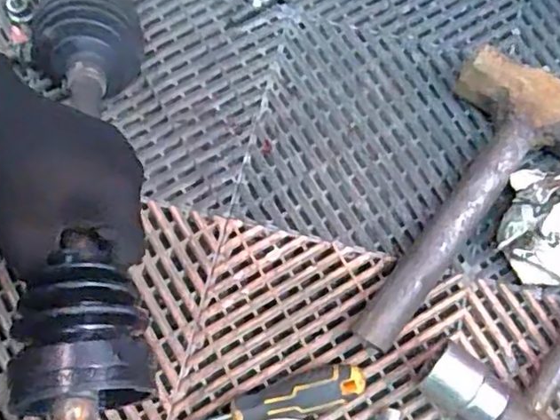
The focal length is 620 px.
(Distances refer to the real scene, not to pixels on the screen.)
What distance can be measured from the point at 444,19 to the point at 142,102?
0.28 metres

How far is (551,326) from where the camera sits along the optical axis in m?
0.47

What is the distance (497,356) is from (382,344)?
0.327 feet

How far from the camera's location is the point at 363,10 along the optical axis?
0.57 m

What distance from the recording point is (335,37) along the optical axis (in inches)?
22.07

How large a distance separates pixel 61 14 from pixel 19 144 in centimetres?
17.8

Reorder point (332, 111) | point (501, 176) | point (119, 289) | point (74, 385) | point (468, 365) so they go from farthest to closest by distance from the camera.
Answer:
1. point (332, 111)
2. point (501, 176)
3. point (468, 365)
4. point (119, 289)
5. point (74, 385)

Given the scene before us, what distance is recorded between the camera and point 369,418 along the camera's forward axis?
448 millimetres

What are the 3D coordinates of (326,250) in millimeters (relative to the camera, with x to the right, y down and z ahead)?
(38, 34, 496)

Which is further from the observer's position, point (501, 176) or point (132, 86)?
point (132, 86)

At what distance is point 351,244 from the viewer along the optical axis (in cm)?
49.7

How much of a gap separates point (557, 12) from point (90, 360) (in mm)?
501

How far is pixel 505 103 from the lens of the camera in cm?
49.1

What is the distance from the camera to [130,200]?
35.6 centimetres

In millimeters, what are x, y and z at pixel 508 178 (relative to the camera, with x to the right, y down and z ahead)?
(178, -24, 472)

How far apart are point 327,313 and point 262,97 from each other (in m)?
0.20

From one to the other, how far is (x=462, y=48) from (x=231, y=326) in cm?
31.7

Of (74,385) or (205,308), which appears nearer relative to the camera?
(74,385)

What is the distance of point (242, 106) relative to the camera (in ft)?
1.77

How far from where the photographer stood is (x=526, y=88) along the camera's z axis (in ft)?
1.59

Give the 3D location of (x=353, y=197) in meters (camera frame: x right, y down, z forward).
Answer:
(0.062, -0.010, 0.510)

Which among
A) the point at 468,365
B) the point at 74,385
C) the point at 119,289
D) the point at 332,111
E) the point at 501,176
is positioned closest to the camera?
the point at 74,385

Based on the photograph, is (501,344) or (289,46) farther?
(289,46)
